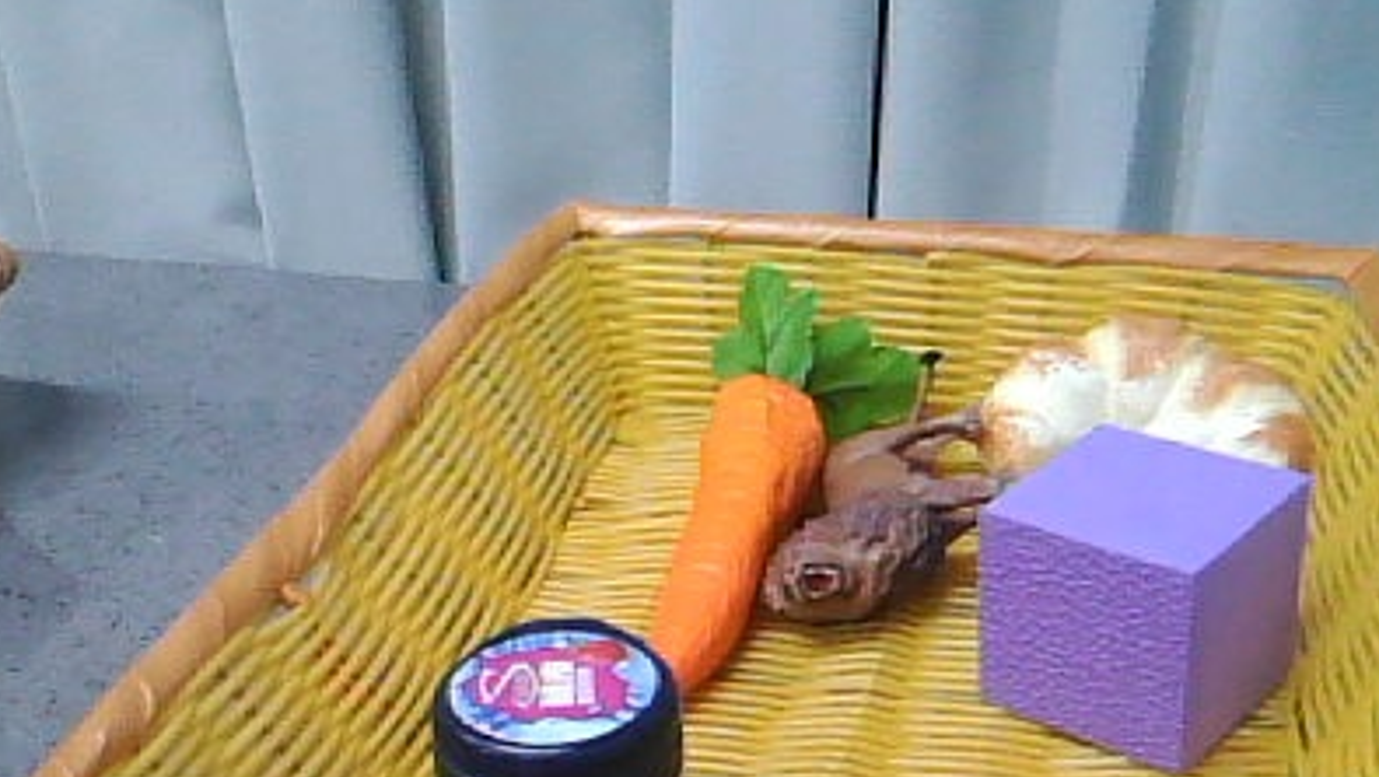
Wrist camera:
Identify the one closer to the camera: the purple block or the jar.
the jar
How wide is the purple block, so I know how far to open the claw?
about 3 inches
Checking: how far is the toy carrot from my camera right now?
about 22 inches
